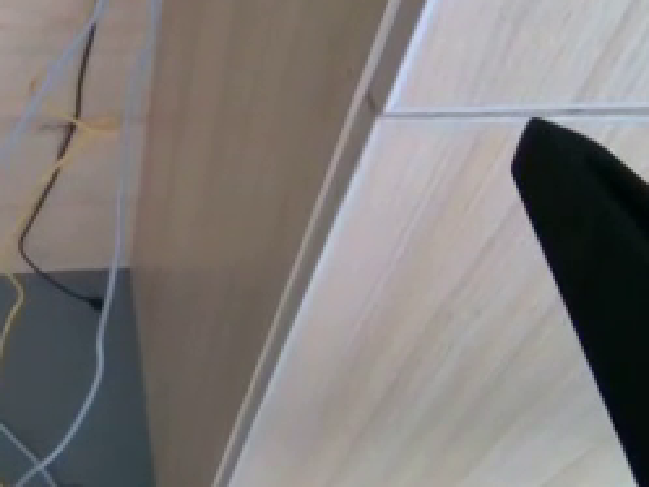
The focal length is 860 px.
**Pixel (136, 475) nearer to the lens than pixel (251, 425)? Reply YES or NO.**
NO

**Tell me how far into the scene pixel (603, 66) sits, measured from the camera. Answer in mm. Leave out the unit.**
397

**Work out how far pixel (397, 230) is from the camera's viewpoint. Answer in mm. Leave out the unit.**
465

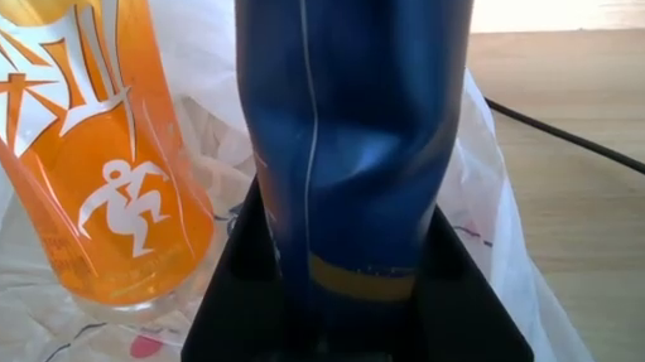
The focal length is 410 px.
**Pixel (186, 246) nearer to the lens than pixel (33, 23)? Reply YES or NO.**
NO

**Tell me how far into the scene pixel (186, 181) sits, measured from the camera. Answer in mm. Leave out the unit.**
170

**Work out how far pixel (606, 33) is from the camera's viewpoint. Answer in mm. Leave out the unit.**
397

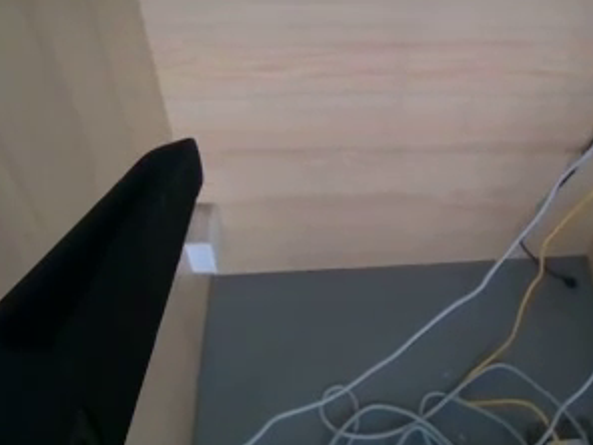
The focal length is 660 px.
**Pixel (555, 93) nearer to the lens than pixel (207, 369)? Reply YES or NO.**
YES

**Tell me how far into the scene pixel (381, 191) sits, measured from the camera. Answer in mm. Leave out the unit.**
1106

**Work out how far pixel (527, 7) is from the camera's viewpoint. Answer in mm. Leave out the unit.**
832

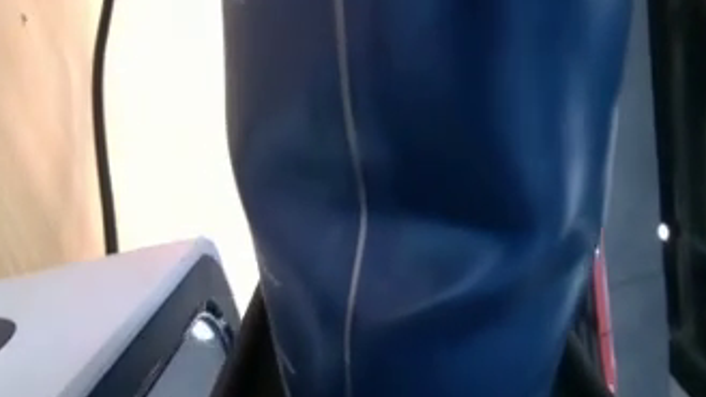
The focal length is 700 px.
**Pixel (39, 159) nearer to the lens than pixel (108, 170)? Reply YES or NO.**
YES

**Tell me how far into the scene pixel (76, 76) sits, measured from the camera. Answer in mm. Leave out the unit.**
317

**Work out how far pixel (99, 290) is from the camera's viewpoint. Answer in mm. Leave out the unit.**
155

